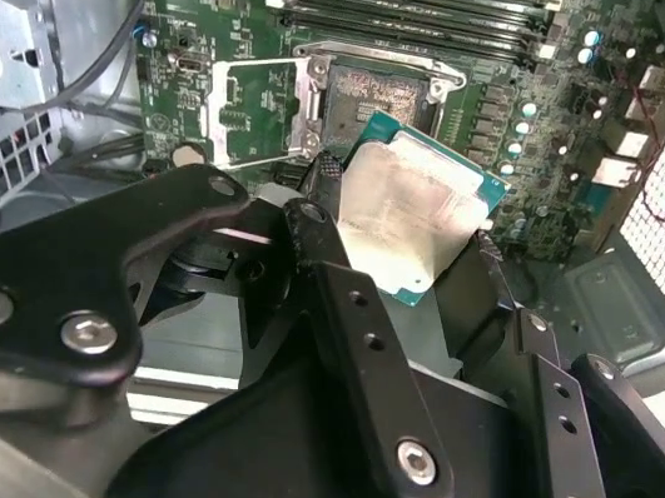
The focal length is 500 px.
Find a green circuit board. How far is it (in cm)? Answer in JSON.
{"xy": [506, 16], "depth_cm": 27.1}
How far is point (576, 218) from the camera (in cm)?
33.8
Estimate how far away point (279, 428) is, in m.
0.065
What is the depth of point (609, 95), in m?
0.295
